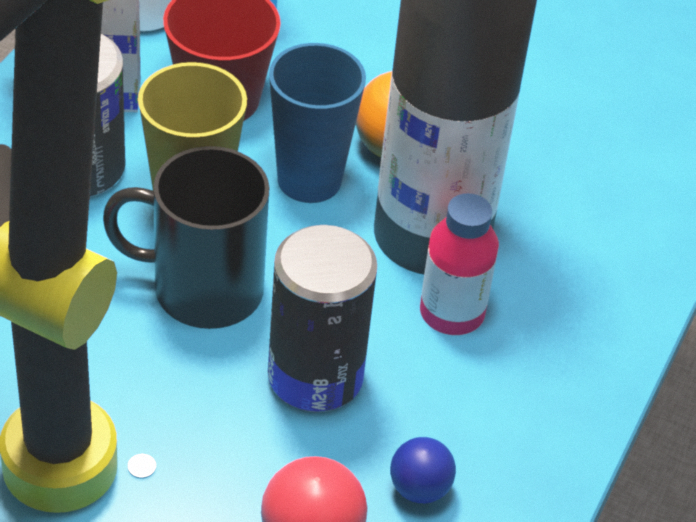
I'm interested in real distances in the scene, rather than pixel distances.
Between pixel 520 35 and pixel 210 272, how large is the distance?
261mm

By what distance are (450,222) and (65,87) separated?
361mm

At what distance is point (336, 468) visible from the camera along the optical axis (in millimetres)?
1113

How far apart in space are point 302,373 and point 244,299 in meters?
0.092

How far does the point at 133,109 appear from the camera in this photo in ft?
4.586

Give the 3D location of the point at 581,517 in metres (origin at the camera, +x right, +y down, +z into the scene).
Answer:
(0.153, 0.167, 1.177)

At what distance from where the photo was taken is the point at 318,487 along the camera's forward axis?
3.602ft

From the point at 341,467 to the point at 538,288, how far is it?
260 millimetres

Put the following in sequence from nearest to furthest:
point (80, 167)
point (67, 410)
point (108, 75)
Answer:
1. point (80, 167)
2. point (67, 410)
3. point (108, 75)

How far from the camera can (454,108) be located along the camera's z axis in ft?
3.891

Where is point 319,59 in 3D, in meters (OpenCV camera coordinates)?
(-0.021, -0.147, 1.315)

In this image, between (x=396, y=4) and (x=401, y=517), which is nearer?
(x=401, y=517)

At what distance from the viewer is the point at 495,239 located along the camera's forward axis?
123.0 centimetres

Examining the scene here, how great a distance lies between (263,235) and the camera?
1227mm

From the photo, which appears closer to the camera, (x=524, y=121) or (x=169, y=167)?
(x=169, y=167)

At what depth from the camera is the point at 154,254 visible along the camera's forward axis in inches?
49.34

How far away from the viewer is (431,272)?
124.3 cm
